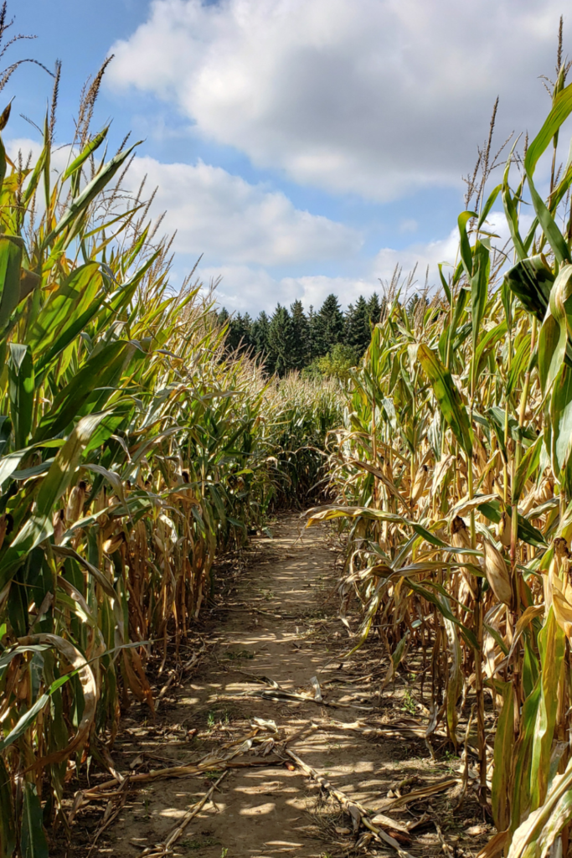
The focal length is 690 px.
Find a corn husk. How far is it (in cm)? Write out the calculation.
Position in the image: (497, 573)
Endpoints: (486, 540), (507, 604)
Span in the image = sqrt((507 - 486)^2 + (604 - 540)^2) = 67 px
Physical span ≈ 21.7 cm
Depth = focal length * physical span / span in the image = 690 * 21.7 / 67 = 223.5 cm
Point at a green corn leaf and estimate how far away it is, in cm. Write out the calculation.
Position in the image: (545, 707)
Endpoints: (533, 810), (552, 609)
Span in the image = sqrt((552 - 533)^2 + (810 - 609)^2) = 202 px
Physical span ≈ 61.9 cm
Depth = focal length * physical span / span in the image = 690 * 61.9 / 202 = 211.4 cm
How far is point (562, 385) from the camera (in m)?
2.13
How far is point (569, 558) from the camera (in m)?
2.15
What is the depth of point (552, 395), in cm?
212.8
